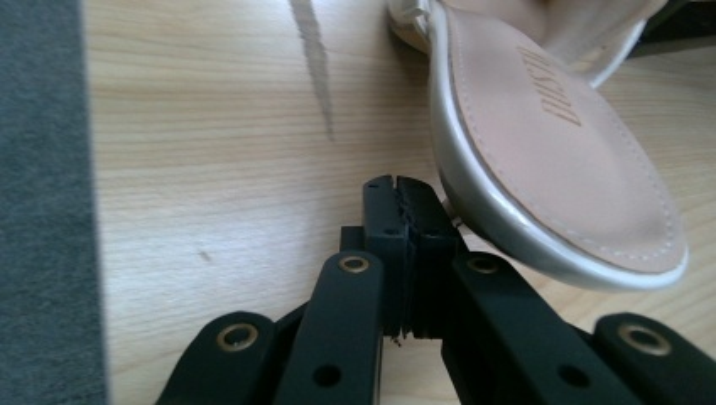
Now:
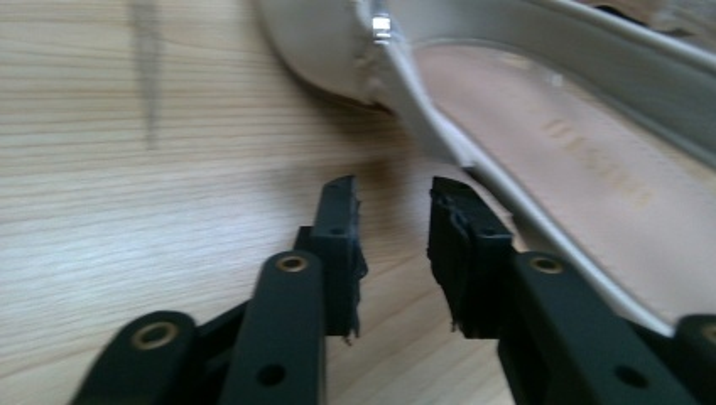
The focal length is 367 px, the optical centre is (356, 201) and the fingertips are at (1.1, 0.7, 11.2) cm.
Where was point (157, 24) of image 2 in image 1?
[320, 36]
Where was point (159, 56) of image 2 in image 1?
[325, 63]
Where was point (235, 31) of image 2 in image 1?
[378, 41]
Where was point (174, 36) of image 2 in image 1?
[334, 46]
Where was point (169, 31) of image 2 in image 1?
[329, 42]
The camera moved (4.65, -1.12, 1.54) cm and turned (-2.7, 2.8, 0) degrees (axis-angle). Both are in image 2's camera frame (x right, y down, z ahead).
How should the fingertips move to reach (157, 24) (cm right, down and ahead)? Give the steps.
In image 1: (320, 36)
Lens distortion: small
Corrected for the turn = (320, 36) rotated by (2.7, -2.8, 0) degrees = (301, 14)
Shift in x = 301 - 157 = 144 px
Pixels from centre = 301 - 356 = -55 px
Depth = (focal length · move right - pixels from centre · move ahead) / shift = (367 · 4.65 - (-55) · 1.54) / 144 = (1706.55 - (-84.7)) / 144 = 1791.25 / 144 = 12.4 cm
Right of the camera = (x - centre x) · depth / focal length = (157 - 356) · 12.4 / 367 = -6.7 cm
Down from the camera = (y - centre y) · depth / focal length = (24 - 201) · 12.4 / 367 = -6.0 cm
Offset = (right, down, depth) - fingertips = (-6.7, -6.0, 12.4) - (1.1, 0.7, 11.2) = (-7.8, -6.7, 1.2) cm
Between the fingers? no
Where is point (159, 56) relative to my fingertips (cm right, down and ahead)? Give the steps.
In image 1: (325, 63)
Lens distortion: small
Corrected for the turn = (325, 63) rotated by (2.7, -2.8, 0) degrees = (306, 42)
Shift in x = 306 - 159 = 147 px
Pixels from centre = 306 - 356 = -50 px
Depth = (focal length · move right - pixels from centre · move ahead) / shift = (367 · 4.65 - (-50) · 1.54) / 147 = (1706.55 - (-77)) / 147 = 1783.55 / 147 = 12.1 cm
Right of the camera = (x - centre x) · depth / focal length = (159 - 356) · 12.1 / 367 = -6.5 cm
Down from the camera = (y - centre y) · depth / focal length = (56 - 201) · 12.1 / 367 = -4.8 cm
Offset = (right, down, depth) - fingertips = (-6.5, -4.8, 12.1) - (1.1, 0.7, 11.2) = (-7.6, -5.5, 0.9) cm
Between the fingers? no
